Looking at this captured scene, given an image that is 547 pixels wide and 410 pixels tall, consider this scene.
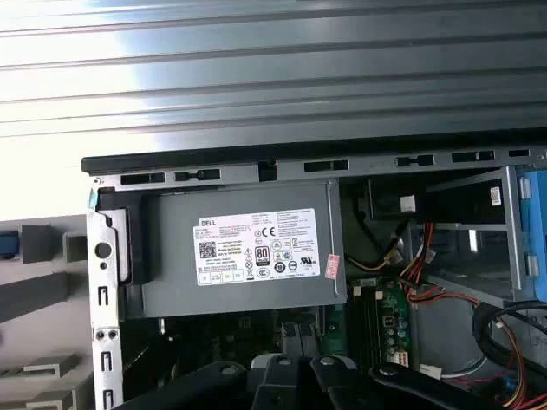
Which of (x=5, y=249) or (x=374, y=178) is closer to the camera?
(x=374, y=178)

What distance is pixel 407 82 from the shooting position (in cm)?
38.4

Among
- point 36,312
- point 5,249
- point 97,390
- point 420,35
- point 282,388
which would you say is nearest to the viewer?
point 282,388

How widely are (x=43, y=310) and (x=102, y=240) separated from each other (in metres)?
0.235

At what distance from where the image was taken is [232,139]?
0.379 meters

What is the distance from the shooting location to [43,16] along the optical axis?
385mm

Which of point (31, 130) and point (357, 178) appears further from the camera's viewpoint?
point (31, 130)

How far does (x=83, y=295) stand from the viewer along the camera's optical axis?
1.192 feet

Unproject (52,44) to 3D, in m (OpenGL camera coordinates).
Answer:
(-0.249, 0.181, -0.383)

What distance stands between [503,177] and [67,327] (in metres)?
0.421

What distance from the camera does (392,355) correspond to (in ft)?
1.136

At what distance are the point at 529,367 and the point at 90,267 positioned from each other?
383 mm

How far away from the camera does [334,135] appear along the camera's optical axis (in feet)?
1.247

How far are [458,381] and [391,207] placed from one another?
10.09 inches

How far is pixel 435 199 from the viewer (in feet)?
1.029

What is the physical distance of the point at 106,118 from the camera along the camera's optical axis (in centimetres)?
37.9

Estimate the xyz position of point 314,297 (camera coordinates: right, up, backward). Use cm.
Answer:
(2.6, -5.8, -21.4)

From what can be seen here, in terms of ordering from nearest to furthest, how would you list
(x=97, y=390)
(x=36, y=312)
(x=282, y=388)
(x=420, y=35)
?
(x=282, y=388)
(x=97, y=390)
(x=36, y=312)
(x=420, y=35)

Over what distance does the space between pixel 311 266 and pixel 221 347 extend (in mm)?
185

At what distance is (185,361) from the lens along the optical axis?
0.340 m

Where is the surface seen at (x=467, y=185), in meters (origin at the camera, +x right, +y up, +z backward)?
(0.150, 0.015, -0.264)

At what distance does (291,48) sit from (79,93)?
9.55 inches

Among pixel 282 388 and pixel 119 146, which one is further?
pixel 119 146
